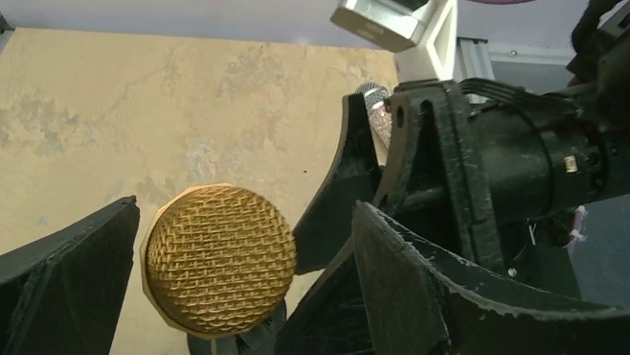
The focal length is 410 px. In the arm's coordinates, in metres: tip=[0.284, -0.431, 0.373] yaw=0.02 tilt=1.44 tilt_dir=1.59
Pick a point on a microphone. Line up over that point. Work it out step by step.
Microphone: pixel (217, 248)
Going straight down, the gripper lands at: (271, 349)
Error right in the image ~ -0.006 m
Error up in the image ~ -0.021 m (as if seen from straight overhead; perspective puts the point's pixel above the landing spot)
Image right, in the arm's axes = (cos(yaw), sin(yaw)) = (cos(0.02), sin(0.02)) = (1.000, 0.020)
Image up, in the arm's axes = (-sin(yaw), cos(yaw)) = (-0.020, 1.000)
Move = error right * image right + error up * image up = -0.006 * (1.000, 0.020) + (-0.021) * (-0.020, 1.000) = (-0.006, -0.021) m
Goal = tip + move = (0.284, -0.431) + (-0.006, -0.021) = (0.278, -0.452) m
Length of the move = sqrt((-0.006)**2 + (-0.021)**2) = 0.022 m
Lined up before moving (within 0.02 m)? 0.022 >= 0.02, so no
